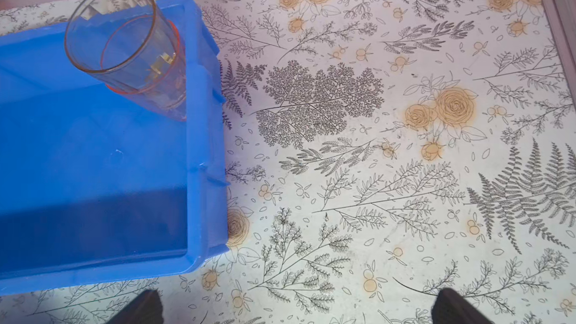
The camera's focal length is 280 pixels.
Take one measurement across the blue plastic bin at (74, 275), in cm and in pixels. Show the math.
True span ≈ 24.8 cm
Edge pixels: (40, 27), (72, 285)
Span in the image = √((72 − 40)² + (285 − 27)²) = 260 px
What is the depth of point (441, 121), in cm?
31.5
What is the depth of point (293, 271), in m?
0.299
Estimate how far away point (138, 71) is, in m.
0.237
